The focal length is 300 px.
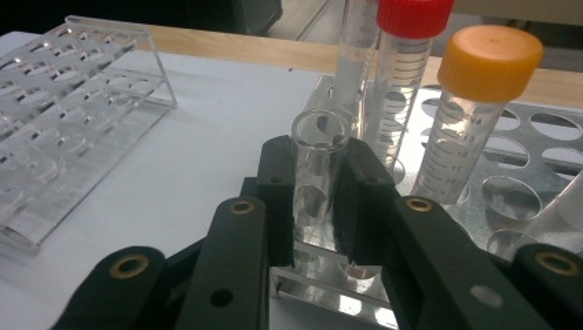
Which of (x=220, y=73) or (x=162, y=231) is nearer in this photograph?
(x=162, y=231)

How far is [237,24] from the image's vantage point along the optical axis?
138.2 centimetres

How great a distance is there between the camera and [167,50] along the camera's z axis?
0.395 meters

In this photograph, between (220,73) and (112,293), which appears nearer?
(112,293)

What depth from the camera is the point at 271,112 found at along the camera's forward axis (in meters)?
0.264

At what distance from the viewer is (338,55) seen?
0.127m

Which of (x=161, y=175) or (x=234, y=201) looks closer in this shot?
(x=234, y=201)

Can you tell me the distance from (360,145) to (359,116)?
0.032m

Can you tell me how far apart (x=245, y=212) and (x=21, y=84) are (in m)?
0.199

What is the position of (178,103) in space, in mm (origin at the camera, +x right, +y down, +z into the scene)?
(-104, -58, 277)

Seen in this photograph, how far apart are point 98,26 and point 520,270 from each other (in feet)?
0.954

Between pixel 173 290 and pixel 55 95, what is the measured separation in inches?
6.72

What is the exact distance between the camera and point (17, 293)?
16.6 cm

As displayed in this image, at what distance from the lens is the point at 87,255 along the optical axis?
0.589ft

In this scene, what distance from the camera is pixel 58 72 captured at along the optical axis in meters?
0.192

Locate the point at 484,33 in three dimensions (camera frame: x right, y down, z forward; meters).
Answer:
(0.049, -0.034, 0.075)

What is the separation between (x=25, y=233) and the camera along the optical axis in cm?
17.6

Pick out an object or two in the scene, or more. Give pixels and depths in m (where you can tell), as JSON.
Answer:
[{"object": "orange-capped tube", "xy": [490, 62], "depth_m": 0.069}, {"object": "red-capped tube", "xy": [413, 17], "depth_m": 0.084}, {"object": "metal rack", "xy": [549, 171]}, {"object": "clear uncapped tube", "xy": [319, 138]}]
